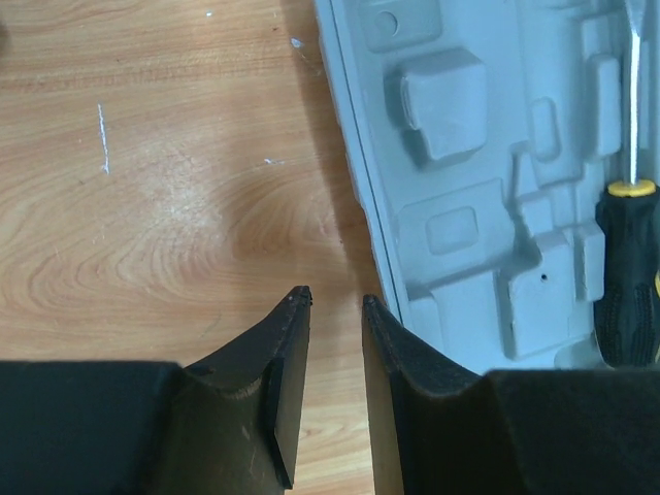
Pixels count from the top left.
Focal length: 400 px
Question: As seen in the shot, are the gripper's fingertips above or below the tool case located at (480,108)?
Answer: below

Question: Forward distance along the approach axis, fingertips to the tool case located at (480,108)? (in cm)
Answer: ~4.3 cm

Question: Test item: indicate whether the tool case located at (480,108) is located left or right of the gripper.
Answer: right

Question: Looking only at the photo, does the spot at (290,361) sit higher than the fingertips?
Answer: no

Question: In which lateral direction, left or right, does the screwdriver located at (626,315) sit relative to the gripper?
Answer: right

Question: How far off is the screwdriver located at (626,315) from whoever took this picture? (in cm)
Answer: ~15.9 cm

